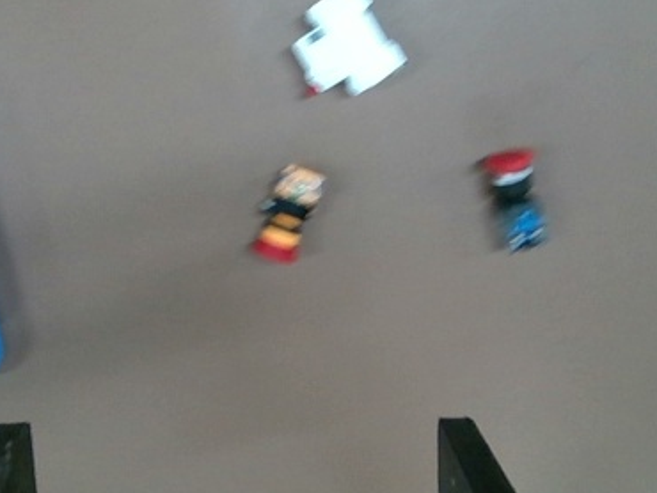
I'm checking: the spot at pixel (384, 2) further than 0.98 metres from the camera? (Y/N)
N
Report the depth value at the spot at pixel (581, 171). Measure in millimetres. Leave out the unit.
594
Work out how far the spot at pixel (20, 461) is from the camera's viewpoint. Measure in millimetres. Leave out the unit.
142
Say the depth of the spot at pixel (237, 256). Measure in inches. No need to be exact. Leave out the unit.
23
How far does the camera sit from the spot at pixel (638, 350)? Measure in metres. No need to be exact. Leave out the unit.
0.64
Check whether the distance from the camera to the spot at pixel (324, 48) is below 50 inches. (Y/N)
Y
